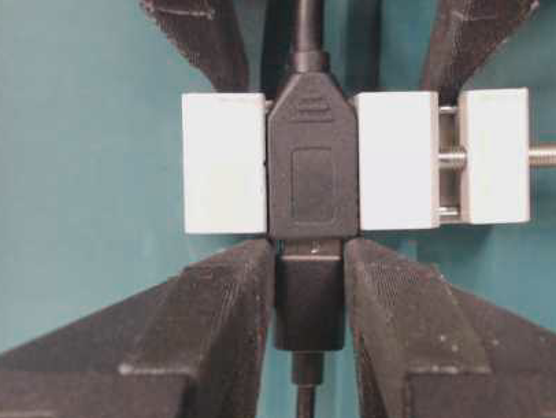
**For my depth test, please say which of point (534, 63) and the connector @ (312, 171) is the farther object.**
point (534, 63)

**What depth would a depth sensor at the camera report for point (54, 66), in mm? Just the number.**
169

**Depth to point (384, 280), please. Measure in mm. Just the number.**
122

**In this image, which is closer: point (375, 158) or point (508, 52)?**
point (375, 158)

